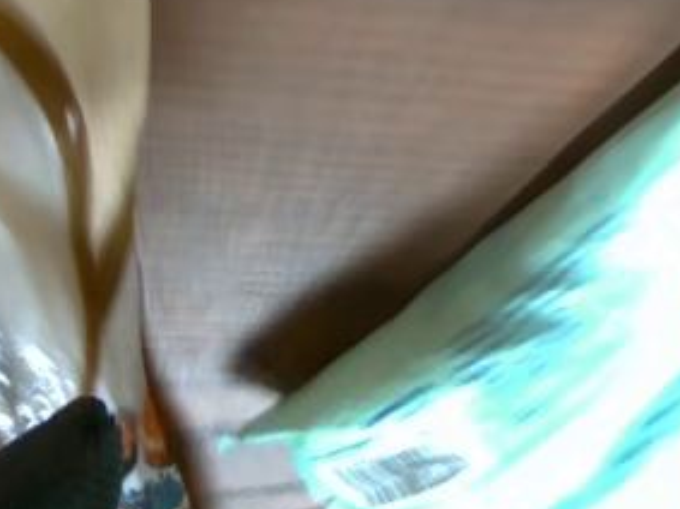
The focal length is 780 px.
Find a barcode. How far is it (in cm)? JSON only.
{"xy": [385, 478], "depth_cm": 14.9}
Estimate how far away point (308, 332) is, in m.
0.156
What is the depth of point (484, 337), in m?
0.141
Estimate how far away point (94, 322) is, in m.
0.136
